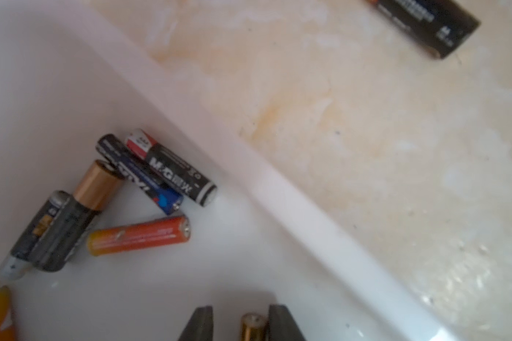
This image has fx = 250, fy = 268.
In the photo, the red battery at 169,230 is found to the left of the gripper.
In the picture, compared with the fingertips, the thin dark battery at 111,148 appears higher.
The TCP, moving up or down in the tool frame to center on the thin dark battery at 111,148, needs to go 5.4 cm up.
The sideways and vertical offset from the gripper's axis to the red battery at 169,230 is 2.5 cm left and 2.9 cm up.
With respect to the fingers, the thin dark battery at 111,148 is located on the left.
